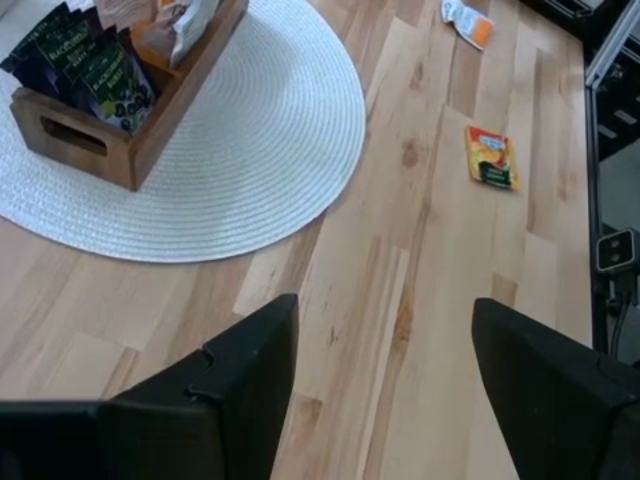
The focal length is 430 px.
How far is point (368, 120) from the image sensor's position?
0.46 metres

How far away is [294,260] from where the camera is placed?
0.37 meters

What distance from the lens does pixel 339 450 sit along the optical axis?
1.041 feet

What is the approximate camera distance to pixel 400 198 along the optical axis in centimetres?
43.0

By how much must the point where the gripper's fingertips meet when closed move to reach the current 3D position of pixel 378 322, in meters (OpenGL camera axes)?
(0.031, -0.050, -0.260)

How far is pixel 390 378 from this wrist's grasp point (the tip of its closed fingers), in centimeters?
26.4

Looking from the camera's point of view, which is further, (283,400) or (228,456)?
(283,400)

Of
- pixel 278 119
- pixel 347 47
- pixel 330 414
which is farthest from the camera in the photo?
pixel 347 47

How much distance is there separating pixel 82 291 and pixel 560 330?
0.44m

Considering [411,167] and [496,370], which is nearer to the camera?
[496,370]

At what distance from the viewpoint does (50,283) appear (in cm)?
30.4

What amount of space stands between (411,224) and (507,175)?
16.1cm

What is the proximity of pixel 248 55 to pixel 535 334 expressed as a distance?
16.78 inches

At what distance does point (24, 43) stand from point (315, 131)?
229 mm

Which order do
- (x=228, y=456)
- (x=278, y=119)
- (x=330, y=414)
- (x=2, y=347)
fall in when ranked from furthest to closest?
(x=278, y=119), (x=330, y=414), (x=2, y=347), (x=228, y=456)

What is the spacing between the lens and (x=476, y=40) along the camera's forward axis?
1.921 feet

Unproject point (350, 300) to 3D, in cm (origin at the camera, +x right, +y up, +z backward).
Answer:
(2.6, -5.2, -36.8)

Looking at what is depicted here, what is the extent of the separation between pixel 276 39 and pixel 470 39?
0.29 metres

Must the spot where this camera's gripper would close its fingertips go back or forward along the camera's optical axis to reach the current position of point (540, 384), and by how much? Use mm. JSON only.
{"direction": "back", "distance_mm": 35}

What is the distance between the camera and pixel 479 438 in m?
0.35

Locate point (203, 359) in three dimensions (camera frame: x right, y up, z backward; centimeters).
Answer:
(-1.9, -2.0, -7.3)

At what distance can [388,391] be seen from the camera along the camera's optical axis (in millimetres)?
346

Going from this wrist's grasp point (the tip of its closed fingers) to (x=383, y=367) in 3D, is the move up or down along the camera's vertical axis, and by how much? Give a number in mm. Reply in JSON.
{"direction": "down", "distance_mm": 86}

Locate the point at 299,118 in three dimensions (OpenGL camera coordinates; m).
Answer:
(-0.019, 0.119, -0.427)

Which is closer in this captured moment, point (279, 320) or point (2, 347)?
point (279, 320)

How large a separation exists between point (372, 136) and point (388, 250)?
0.420 ft

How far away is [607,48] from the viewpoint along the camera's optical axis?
2.151ft
